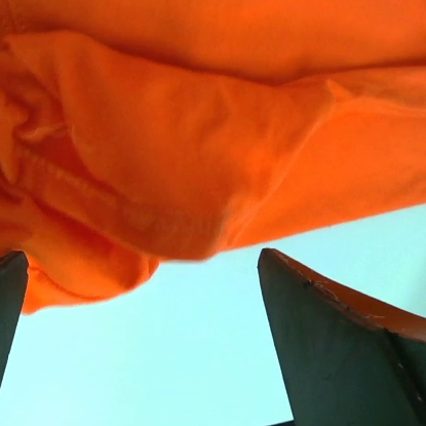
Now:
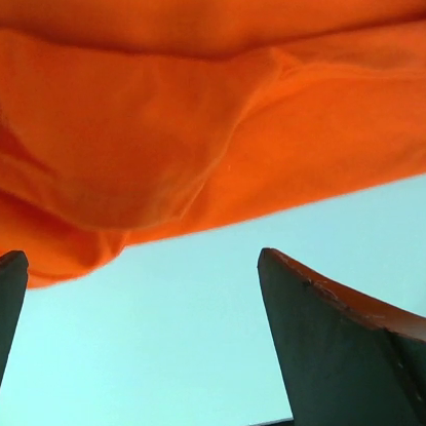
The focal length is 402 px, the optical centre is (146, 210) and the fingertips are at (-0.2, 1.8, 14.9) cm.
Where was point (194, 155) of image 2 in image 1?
[257, 181]
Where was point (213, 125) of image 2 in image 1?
[276, 153]
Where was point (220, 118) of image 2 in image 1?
[282, 146]
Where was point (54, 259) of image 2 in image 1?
[95, 280]
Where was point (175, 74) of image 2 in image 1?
[243, 98]
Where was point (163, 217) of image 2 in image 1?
[222, 246]
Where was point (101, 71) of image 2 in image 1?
[173, 88]
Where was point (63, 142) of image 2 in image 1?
[131, 162]
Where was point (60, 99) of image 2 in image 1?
[132, 114]
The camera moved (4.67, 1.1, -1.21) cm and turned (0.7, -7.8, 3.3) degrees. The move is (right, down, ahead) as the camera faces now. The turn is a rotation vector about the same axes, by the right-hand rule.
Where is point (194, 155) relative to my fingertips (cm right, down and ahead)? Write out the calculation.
Match in image 1: (257, 181)
Lens distortion: small
With the camera's turn undone = (257, 181) rotated by (-0.7, 7.8, -3.3) degrees = (317, 176)
Parallax in x = 317 − 194 = 123 px
Pixels from centre = 317 − 146 = 171 px
Depth = (focal length × move right − pixels from centre × move ahead) ÷ parallax = (402 × 4.67 − 171 × (-1.21)) ÷ 123 = (1877.34 − (-206.91)) ÷ 123 = 2084.25 ÷ 123 = 16.9 cm
Right of the camera = (x − centre x) × depth ÷ focal length = (194 − 146) × 16.9 ÷ 402 = 2.0 cm
Down from the camera = (y − centre y) × depth ÷ focal length = (155 − 210) × 16.9 ÷ 402 = -2.3 cm
Offset = (right, down, depth) − fingertips = (2.0, -2.3, 16.9) − (-0.2, 1.8, 14.9) = (2.2, -4.1, 2.0) cm
Between the fingers? no
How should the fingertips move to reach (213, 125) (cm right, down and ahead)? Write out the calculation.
Match in image 1: (276, 153)
Lens distortion: small
With the camera's turn undone = (276, 153) rotated by (-0.7, 7.8, -3.3) degrees = (336, 146)
Parallax in x = 336 − 213 = 123 px
Pixels from centre = 336 − 146 = 190 px
Depth = (focal length × move right − pixels from centre × move ahead) ÷ parallax = (402 × 4.67 − 190 × (-1.21)) ÷ 123 = (1877.34 − (-229.9)) ÷ 123 = 2107.24 ÷ 123 = 17.1 cm
Right of the camera = (x − centre x) × depth ÷ focal length = (213 − 146) × 17.1 ÷ 402 = 2.9 cm
Down from the camera = (y − centre y) × depth ÷ focal length = (125 − 210) × 17.1 ÷ 402 = -3.6 cm
Offset = (right, down, depth) − fingertips = (2.9, -3.6, 17.1) − (-0.2, 1.8, 14.9) = (3.1, -5.4, 2.2) cm
Between the fingers? no
